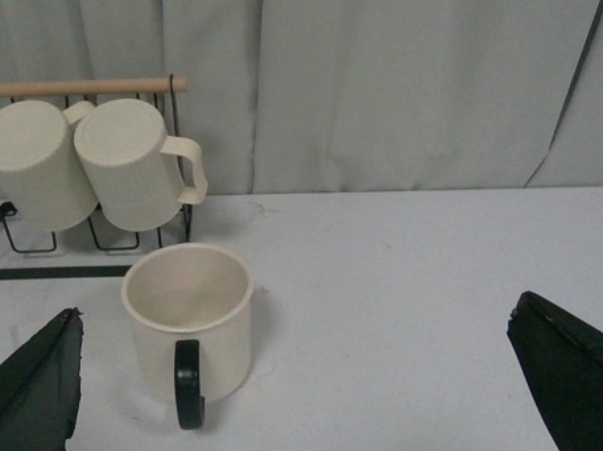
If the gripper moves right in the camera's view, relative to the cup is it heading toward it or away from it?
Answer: Away from it
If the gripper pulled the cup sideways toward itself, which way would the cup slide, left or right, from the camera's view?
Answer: Right
